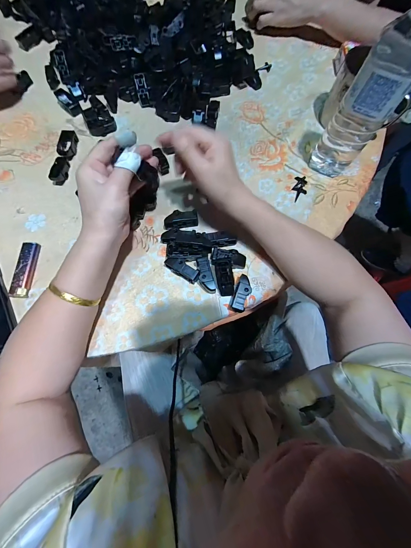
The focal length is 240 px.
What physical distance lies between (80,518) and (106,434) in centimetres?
101.4

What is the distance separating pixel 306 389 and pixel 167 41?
61.9 centimetres

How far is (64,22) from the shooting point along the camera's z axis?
44.9cm

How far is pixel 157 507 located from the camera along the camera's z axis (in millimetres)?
183

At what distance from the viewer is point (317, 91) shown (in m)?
0.452

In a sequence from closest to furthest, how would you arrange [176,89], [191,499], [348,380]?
[191,499] < [348,380] < [176,89]

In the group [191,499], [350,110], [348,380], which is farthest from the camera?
[350,110]

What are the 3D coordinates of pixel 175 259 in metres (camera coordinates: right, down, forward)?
(-0.041, -0.020, 0.324)

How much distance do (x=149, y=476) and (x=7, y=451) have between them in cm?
13.2

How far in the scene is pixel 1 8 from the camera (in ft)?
1.669

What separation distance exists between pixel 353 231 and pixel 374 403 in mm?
1171

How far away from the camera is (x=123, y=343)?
1.010 feet

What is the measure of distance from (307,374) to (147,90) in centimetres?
53.2

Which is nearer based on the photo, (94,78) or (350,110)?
(350,110)

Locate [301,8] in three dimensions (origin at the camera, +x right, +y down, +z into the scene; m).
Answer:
(0.186, -0.516, 0.459)

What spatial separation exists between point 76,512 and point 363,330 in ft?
1.063

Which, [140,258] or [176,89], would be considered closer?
[140,258]

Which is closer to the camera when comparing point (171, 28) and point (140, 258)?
point (140, 258)

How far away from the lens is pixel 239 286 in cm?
31.1

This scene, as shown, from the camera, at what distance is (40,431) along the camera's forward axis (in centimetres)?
22.8

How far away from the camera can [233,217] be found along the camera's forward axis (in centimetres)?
29.2

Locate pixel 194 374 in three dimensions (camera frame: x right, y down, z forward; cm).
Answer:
(-2.6, 23.1, 54.4)

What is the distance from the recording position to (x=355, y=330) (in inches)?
11.62
